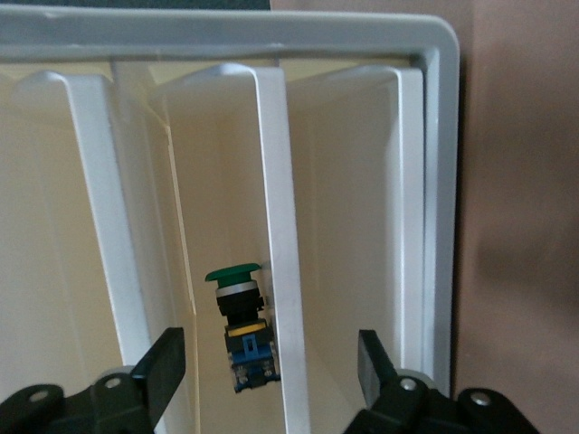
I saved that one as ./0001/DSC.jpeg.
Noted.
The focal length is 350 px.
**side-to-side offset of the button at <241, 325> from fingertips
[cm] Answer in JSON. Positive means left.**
{"left_cm": 2.3}

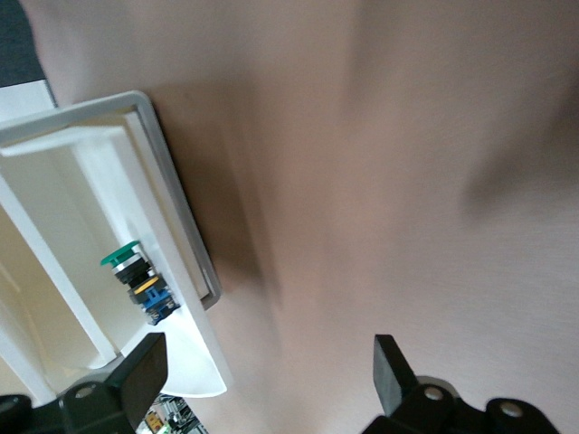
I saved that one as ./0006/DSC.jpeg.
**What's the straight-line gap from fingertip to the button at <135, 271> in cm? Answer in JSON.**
{"estimate_cm": 21.2}

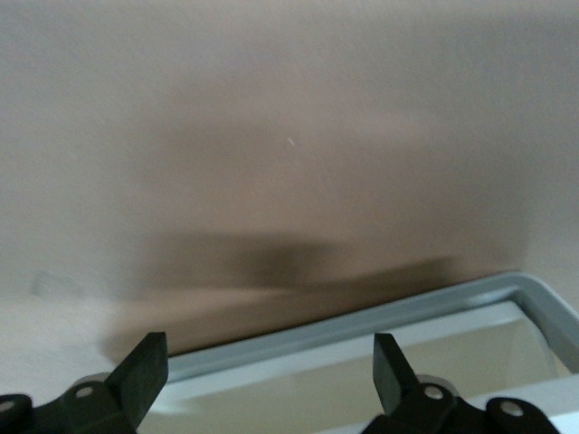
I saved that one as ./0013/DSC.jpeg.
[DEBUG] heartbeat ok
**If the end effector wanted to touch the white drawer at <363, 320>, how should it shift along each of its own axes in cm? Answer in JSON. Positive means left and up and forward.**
{"left_cm": -5.2, "up_cm": 0.0, "forward_cm": 4.1}

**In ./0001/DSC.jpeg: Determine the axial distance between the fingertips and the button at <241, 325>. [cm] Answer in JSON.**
{"estimate_cm": 6.5}

